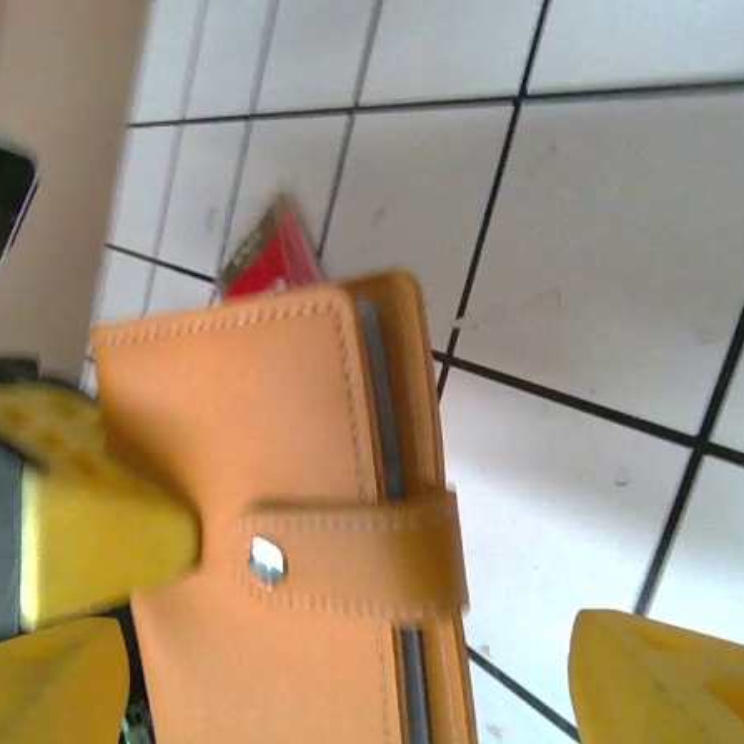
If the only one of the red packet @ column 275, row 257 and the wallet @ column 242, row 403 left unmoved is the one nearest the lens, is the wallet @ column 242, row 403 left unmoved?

yes

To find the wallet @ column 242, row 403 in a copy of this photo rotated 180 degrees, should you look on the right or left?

right

